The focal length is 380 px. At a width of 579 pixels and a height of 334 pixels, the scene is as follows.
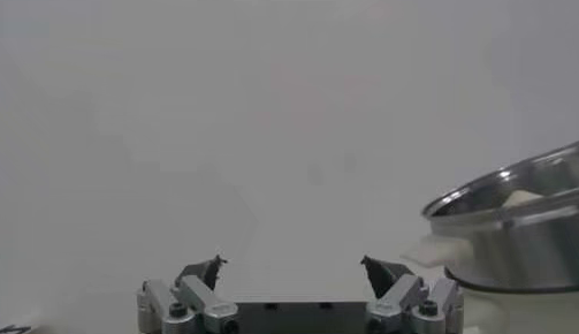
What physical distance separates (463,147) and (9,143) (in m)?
0.855

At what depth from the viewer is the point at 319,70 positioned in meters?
0.720

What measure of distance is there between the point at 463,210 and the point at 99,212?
0.594 metres

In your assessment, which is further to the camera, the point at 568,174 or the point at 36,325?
the point at 36,325

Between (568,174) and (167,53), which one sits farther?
(167,53)

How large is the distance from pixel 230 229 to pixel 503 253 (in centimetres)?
47.0

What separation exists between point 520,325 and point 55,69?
30.78 inches

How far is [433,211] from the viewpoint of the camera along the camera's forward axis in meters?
0.457

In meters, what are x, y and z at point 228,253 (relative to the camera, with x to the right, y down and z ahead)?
(-0.113, 0.160, 0.687)

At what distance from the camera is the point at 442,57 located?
75.7cm

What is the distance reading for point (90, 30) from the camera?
0.680m

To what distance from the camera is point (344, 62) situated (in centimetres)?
72.9

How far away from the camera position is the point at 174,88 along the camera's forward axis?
688 millimetres

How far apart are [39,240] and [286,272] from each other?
0.454m

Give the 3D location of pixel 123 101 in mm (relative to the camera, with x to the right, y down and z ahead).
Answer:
(-304, -118, 680)

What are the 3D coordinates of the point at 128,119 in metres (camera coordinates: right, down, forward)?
(-0.295, -0.087, 0.679)

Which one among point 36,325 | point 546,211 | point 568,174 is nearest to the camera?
point 546,211

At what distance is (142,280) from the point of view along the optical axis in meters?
0.668

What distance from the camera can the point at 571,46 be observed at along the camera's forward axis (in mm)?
787

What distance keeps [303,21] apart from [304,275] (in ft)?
1.558

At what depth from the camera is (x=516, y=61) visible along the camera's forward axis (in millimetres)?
773

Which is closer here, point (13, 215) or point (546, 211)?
point (546, 211)

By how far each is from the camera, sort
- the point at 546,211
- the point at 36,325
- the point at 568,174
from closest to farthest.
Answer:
the point at 546,211
the point at 568,174
the point at 36,325
